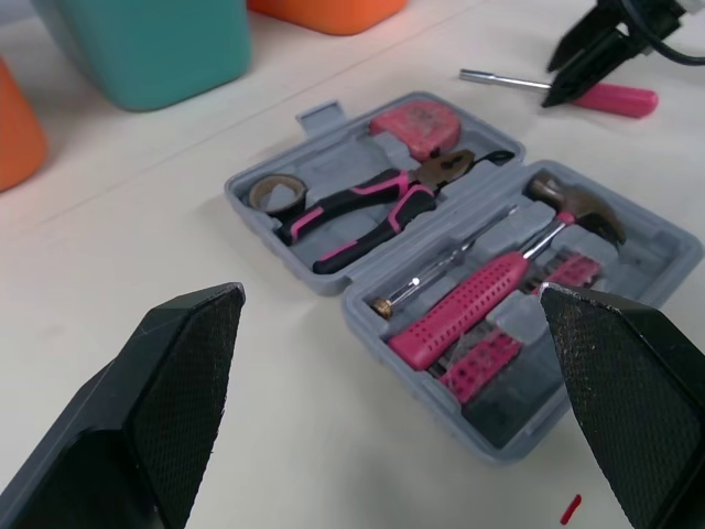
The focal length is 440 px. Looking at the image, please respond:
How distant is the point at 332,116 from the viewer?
342 millimetres

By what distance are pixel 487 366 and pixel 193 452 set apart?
17.1cm

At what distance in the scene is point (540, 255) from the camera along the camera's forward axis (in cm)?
26.9

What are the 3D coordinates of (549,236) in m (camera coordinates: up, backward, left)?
(0.017, -0.274, -0.122)

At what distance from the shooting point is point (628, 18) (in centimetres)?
32.4

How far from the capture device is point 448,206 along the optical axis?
28.5cm

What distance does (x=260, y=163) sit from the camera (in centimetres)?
31.4

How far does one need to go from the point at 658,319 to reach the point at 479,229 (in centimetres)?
21.0

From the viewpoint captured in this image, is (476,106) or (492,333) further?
(476,106)

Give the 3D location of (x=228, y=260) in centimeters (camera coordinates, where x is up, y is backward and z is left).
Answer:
(0.2, -28.0, 8.3)

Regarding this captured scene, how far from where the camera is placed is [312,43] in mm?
481

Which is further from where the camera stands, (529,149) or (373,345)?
(529,149)

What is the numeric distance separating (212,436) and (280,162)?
26.4cm

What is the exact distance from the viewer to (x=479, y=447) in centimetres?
18.7

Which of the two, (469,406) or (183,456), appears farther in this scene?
(469,406)

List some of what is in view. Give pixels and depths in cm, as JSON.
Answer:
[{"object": "tool case", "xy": [650, 259], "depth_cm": 27.0}, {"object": "tape roll", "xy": [277, 195], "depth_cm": 30.7}]

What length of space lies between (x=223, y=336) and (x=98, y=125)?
0.389 metres

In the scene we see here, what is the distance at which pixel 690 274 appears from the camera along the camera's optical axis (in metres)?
0.274
